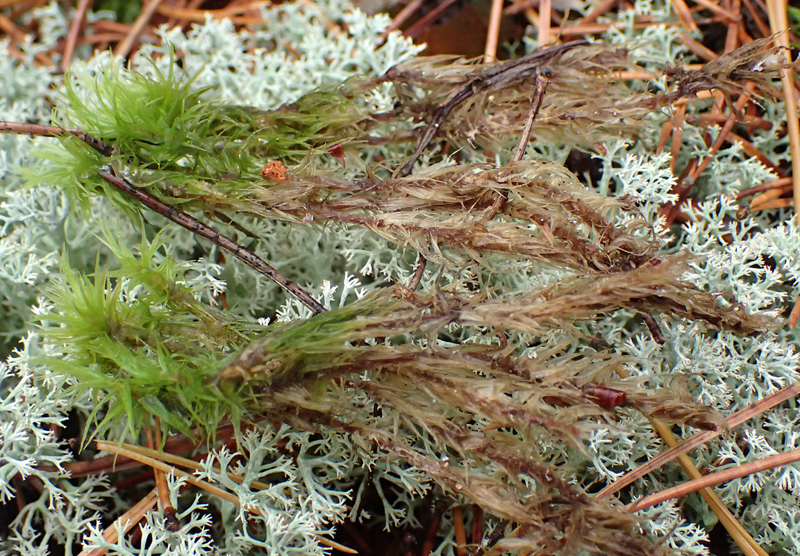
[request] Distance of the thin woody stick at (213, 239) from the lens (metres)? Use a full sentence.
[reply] The z-distance from the camera to the thin woody stick at (213, 239) is 0.091 m.
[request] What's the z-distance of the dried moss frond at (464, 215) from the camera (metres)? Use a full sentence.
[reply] Measured from the camera, the dried moss frond at (464, 215) is 0.084 m away.
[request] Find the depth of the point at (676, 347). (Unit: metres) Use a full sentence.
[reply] The distance between the lens and the point at (676, 347) is 0.101 m.
